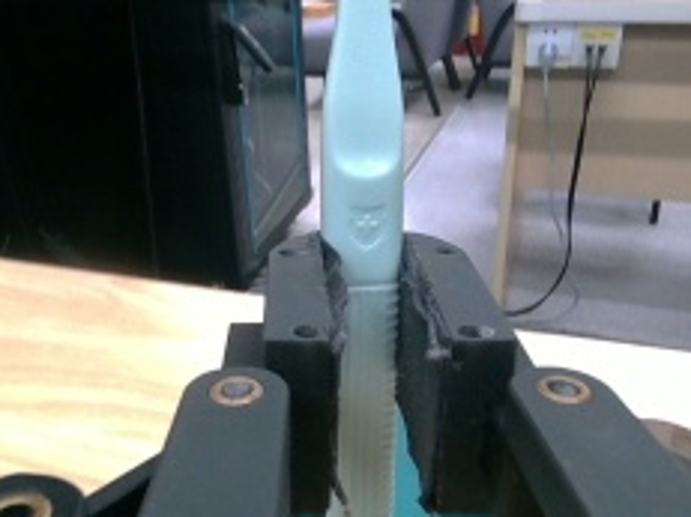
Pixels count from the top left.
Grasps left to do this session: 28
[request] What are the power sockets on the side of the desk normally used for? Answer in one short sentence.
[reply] They are used to supply electricity to devices that are plugged in.
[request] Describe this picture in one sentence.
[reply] A black gripper holds a pale blue-green object upright over a light wooden surface, with a black cabinet-like object, chairs and a desk in the background.
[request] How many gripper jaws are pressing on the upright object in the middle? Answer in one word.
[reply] Two
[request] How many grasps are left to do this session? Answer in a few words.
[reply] 28 grasps
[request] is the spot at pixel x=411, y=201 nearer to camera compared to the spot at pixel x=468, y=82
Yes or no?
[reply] yes
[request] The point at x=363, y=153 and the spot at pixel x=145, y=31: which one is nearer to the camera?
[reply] point at x=363, y=153
